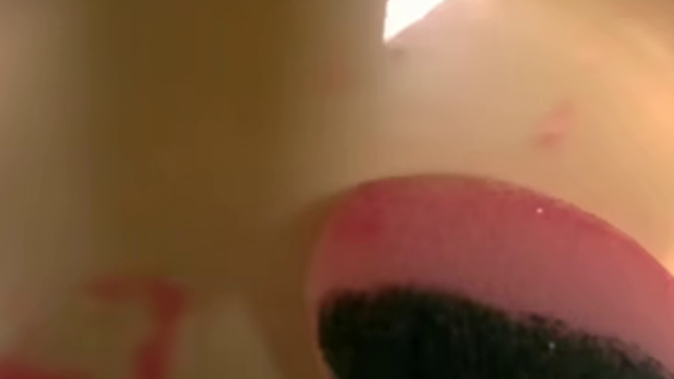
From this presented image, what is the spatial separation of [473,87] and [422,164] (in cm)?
1.1

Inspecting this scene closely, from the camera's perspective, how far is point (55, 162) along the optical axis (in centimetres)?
7.8

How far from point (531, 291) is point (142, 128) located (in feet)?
0.159

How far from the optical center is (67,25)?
0.249ft

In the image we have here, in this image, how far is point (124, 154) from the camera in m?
0.079

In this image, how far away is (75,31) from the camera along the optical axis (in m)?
0.076

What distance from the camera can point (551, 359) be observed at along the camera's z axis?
73mm

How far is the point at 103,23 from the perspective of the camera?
0.250 ft

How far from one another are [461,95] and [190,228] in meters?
0.036

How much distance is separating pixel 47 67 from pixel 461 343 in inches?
2.09

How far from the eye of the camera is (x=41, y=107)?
7.7cm

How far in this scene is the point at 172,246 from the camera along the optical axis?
0.081 metres

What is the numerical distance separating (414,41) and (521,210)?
0.98 inches

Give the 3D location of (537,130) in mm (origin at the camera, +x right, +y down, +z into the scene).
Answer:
(26, -8, 82)

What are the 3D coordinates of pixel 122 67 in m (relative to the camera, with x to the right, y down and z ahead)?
(-0.023, -0.013, 0.077)

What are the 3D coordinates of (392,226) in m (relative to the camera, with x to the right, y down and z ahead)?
(0.007, 0.005, 0.080)

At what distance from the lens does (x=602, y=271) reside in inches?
3.29
